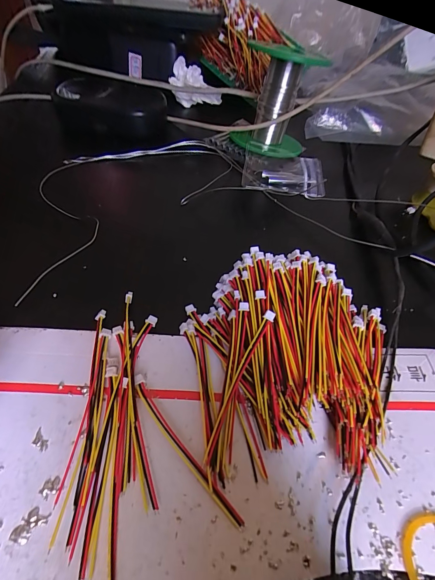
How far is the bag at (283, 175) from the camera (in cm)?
25.8
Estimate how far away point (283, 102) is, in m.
0.230
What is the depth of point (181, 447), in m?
0.125
